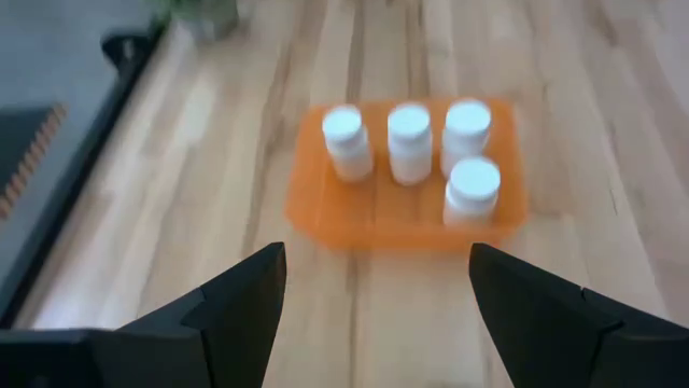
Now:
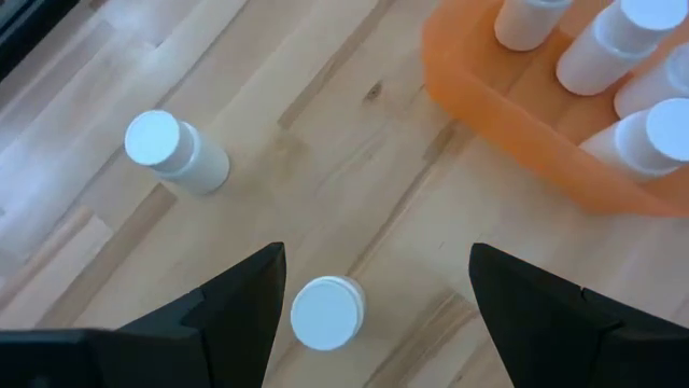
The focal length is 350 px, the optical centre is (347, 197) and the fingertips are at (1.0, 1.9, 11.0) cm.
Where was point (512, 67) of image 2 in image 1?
[367, 193]
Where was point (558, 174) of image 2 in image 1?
[442, 243]
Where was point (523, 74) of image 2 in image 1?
[377, 193]
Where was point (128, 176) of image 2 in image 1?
out of view
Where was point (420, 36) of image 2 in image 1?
[289, 221]
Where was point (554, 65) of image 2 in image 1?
[391, 175]
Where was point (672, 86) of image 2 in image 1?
[456, 151]
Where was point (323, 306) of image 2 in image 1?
out of view
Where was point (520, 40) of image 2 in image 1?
[358, 174]
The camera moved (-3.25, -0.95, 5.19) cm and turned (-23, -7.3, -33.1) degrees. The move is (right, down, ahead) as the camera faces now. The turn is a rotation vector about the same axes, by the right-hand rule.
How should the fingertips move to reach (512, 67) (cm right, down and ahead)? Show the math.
In image 1: (367, 193)
Lens distortion: small
Without the rotation = (367, 193) rotated by (23, 7.3, 33.1) degrees = (455, 78)
Parallax in x = 455 - 512 = -57 px
Pixels from centre = 455 - 347 = 108 px
Depth = (focal length * move right - pixels from centre * move ahead) / parallax = (350 * (-3.25) - 108 * 5.19) / (-57) = (-1137.5 - 560.52) / (-57) = -1698.02 / (-57) = 29.8 cm
Right of the camera ≈ 14.2 cm
Down from the camera ≈ -11.2 cm
Offset = (right, down, depth) - fingertips = (14.2, -11.2, 29.8) - (1.0, 1.9, 11.0) = (13.2, -13.1, 18.8) cm
Between the fingers? no
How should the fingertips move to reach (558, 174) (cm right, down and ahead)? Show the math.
In image 1: (442, 243)
Lens distortion: small
Without the rotation = (442, 243) rotated by (23, 7.3, 33.1) degrees = (487, 167)
Parallax in x = 487 - 558 = -71 px
Pixels from centre = 487 - 347 = 140 px
Depth = (focal length * move right - pixels from centre * move ahead) / parallax = (350 * (-3.25) - 140 * 5.19) / (-71) = (-1137.5 - 726.6) / (-71) = -1864.1 / (-71) = 26.3 cm
Right of the camera ≈ 16.0 cm
Down from the camera ≈ -1.8 cm
Offset = (right, down, depth) - fingertips = (16.0, -1.8, 26.3) - (1.0, 1.9, 11.0) = (15.0, -3.7, 15.3) cm
Between the fingers? no
